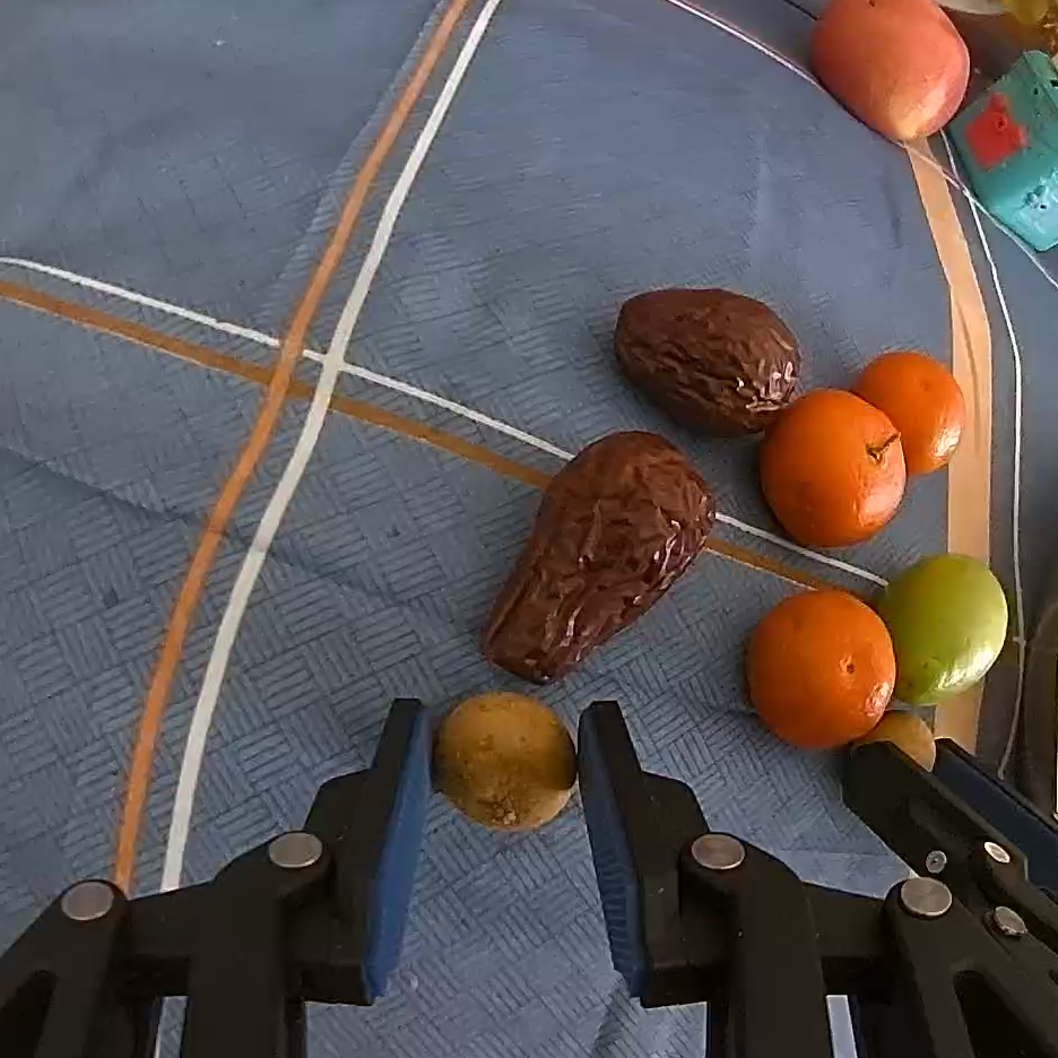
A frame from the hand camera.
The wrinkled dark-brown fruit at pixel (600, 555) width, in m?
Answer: 0.028 m.
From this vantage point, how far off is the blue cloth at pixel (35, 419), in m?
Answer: 0.117 m.
